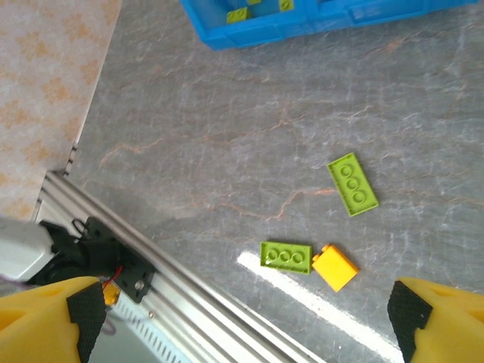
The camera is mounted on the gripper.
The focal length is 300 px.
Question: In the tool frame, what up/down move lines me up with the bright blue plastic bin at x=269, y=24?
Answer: up 3.3 inches

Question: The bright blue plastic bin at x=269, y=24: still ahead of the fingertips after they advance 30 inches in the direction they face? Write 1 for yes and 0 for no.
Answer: 0

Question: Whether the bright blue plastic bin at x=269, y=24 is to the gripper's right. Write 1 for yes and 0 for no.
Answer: 1

